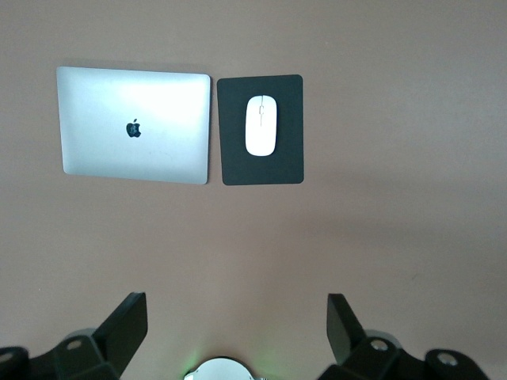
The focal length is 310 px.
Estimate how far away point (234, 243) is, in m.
0.658
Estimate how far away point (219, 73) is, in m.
0.585
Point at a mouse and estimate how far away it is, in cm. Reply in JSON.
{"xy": [261, 107], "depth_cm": 57.8}
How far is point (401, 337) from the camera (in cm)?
68.3
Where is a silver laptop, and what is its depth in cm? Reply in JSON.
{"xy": [132, 124], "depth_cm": 61.0}
